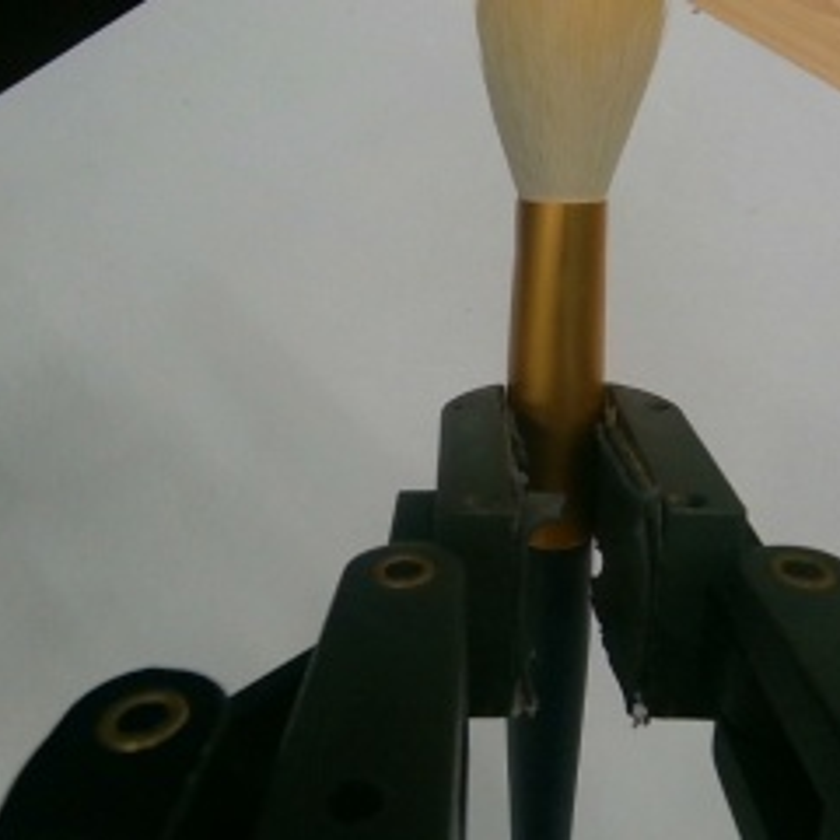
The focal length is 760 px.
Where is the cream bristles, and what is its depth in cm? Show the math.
Location: (572, 89)
Opposite edges: (491, 101), (642, 101)
Apparent size = 642 - 491 = 151 px
Actual size ≈ 1.7 cm
Depth = focal length × actual size / apparent size = 760 × 1.7 / 151 = 8.6 cm
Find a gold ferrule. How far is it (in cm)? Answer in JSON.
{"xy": [558, 344], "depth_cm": 9.0}
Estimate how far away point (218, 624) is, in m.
0.240
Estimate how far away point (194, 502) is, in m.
0.257
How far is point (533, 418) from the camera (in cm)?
9.3
